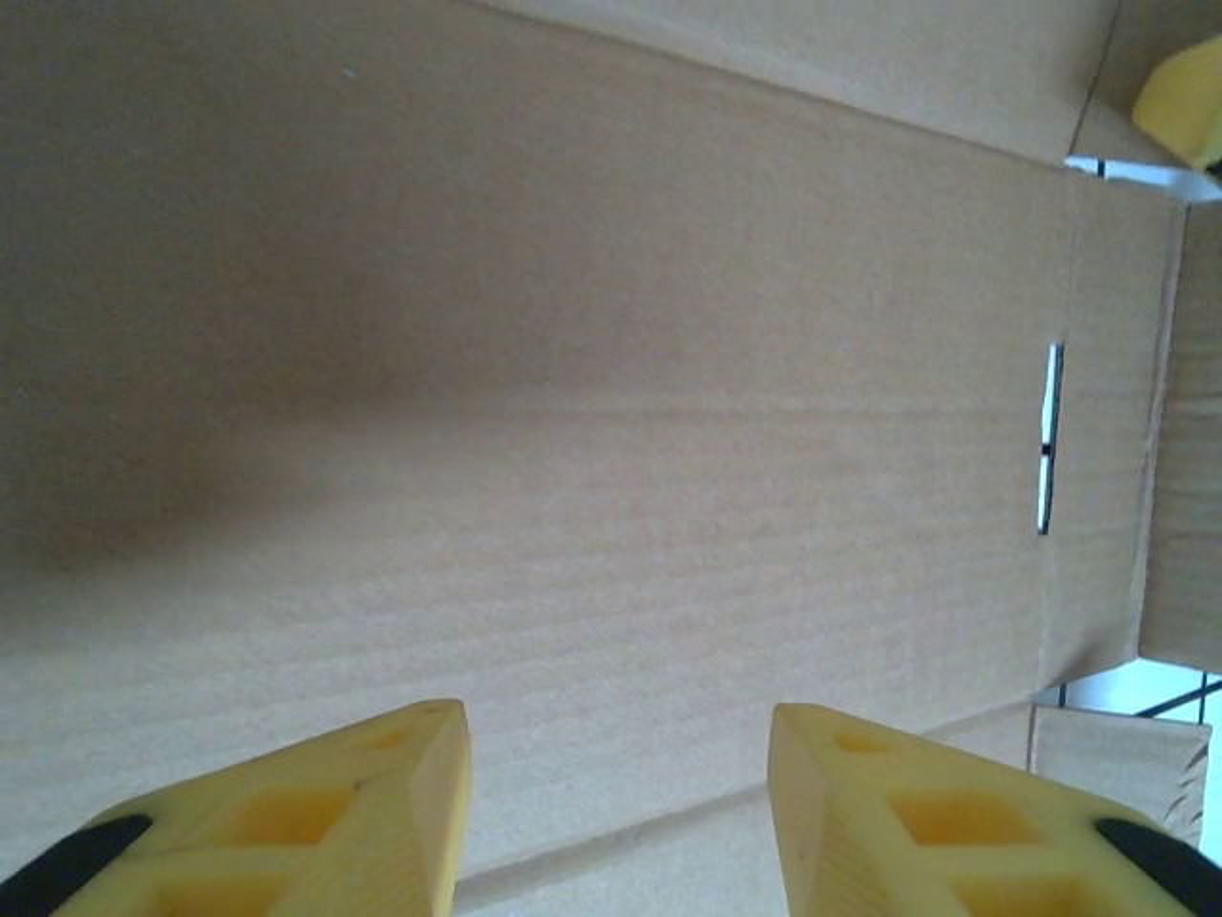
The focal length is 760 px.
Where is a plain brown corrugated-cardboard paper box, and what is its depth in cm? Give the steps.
Position in the image: (575, 383)
Opposite edges: (579, 870), (599, 39)
Apparent span = √((599 - 579)² + (870 - 39)²) = 831 px
Real span ≈ 16.8 cm
Depth = focal length × real span / apparent span = 760 × 16.8 / 831 = 15.4 cm
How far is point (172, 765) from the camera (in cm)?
11.9
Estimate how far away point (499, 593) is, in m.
0.14
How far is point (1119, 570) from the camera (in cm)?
25.7
